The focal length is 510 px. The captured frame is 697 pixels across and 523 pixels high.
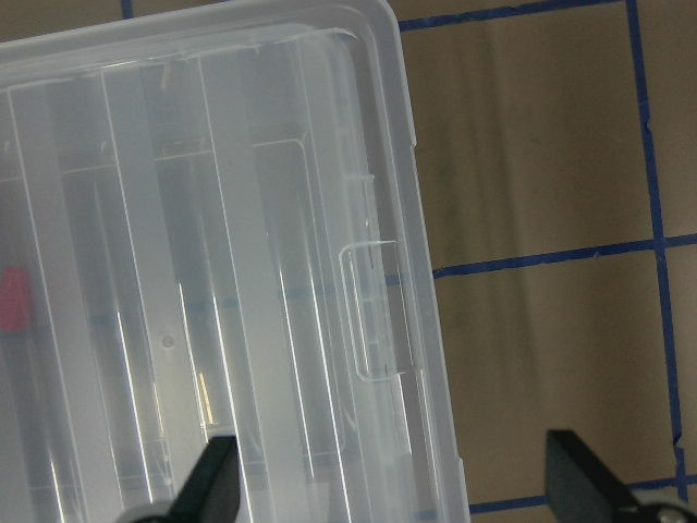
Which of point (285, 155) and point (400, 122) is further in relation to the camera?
point (285, 155)

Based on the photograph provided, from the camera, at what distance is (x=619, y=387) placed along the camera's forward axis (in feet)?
1.637

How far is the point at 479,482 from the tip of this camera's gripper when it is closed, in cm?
40.1

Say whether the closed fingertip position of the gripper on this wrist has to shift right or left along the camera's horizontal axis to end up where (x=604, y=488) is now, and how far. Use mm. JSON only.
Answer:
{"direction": "right", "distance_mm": 45}

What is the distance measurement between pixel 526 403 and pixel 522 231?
170 millimetres

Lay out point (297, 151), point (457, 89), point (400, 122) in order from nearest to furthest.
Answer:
point (400, 122) < point (297, 151) < point (457, 89)

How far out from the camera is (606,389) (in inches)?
19.66

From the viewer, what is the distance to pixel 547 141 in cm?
48.5

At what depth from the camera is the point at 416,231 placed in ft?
1.041

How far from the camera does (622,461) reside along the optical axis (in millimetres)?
504

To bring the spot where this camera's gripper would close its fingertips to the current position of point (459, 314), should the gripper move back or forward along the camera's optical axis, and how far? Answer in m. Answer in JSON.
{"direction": "forward", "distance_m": 0.336}

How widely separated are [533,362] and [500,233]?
0.430ft

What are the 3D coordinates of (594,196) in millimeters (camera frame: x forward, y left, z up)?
(487, -234, 62)

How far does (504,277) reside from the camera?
493 mm

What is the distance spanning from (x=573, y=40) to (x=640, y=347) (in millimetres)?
303

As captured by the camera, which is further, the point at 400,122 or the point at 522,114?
the point at 522,114

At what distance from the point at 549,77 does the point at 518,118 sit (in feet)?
0.155

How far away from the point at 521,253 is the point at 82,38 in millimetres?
401

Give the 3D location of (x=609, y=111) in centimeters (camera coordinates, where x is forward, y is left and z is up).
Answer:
(48.2, -24.7, 14.3)

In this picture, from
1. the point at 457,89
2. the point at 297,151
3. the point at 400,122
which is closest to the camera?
the point at 400,122

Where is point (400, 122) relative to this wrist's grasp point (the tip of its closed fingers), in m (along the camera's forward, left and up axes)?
(0.146, -0.018, 0.142)

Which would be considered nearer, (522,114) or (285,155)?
(285,155)

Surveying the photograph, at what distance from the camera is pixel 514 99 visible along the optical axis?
0.482 m

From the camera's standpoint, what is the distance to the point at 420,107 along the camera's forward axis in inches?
19.05

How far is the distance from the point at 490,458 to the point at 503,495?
1.61 inches

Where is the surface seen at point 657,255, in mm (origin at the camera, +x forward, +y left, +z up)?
(490, -297, 6)

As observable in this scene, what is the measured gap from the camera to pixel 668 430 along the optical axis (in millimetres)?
501
